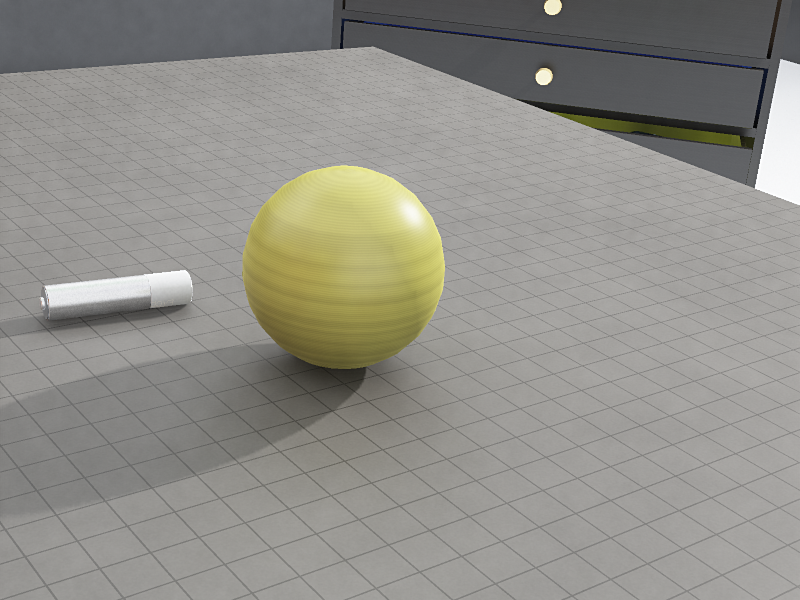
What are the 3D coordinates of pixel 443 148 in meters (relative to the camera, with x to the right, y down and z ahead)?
(0.020, -0.069, 0.572)

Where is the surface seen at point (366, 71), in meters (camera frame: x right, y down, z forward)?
(-0.019, -0.128, 0.702)

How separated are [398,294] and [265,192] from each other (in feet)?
0.587

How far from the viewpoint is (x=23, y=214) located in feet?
1.482

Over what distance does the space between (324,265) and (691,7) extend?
174.4 centimetres

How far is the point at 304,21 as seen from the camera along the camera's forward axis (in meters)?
3.785

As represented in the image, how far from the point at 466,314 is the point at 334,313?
0.083 meters

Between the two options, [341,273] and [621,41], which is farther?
[621,41]

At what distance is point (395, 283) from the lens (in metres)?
0.328

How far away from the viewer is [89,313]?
0.373 m

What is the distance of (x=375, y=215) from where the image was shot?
32.9 centimetres

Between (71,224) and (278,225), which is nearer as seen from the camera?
(278,225)

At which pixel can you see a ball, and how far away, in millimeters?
(343, 267), 324 millimeters

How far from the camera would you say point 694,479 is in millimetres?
316

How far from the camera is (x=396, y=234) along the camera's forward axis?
0.329 m

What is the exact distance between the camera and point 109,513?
282mm

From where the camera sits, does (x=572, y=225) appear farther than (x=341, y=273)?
Yes

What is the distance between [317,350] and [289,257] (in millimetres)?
27
